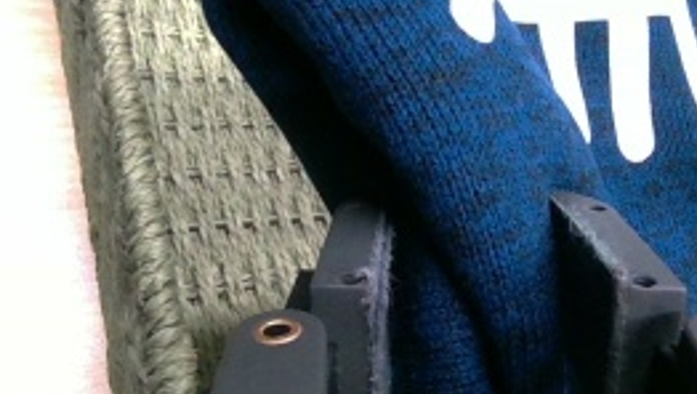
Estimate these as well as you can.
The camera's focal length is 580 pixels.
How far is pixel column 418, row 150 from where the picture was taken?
The camera is separated from pixel column 418, row 150 by 8.5 cm.
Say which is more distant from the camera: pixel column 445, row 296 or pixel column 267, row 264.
Of the pair pixel column 445, row 296 and pixel column 267, row 264, the one farther out is pixel column 267, row 264.
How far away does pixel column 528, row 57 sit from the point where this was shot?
In this image, the depth of pixel column 528, row 57 is roughly 10.1 cm.
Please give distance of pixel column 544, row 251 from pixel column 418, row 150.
Straight-line distance, pixel column 544, row 251 to pixel column 418, row 150: 2.5 cm.
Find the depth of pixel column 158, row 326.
From the viewpoint of this photo, pixel column 158, row 326 is 9.8 cm away.
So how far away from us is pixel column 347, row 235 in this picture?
The picture puts pixel column 347, row 235 at a depth of 9.0 cm.
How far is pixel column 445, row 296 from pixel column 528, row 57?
Going straight from pixel column 445, row 296 to pixel column 528, row 57 covers 4.6 cm.
